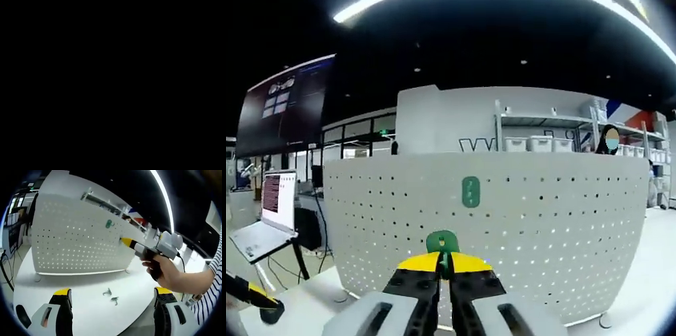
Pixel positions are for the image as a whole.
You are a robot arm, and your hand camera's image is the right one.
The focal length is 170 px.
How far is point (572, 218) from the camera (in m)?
0.191
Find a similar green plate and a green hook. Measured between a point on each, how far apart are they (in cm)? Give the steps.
Similar green plate: at (471, 191), depth ≈ 23.6 cm
Green hook: at (442, 243), depth ≈ 12.6 cm
Difference in the image plane ≈ 5.0 cm
Depth difference = 23.6 − 12.6 = 11.0 cm
Total distance = √(difference in the image plane² + depth difference²) = √(5.0² + 11.0²) = 12.1 cm
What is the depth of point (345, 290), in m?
0.345
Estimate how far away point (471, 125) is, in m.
2.644
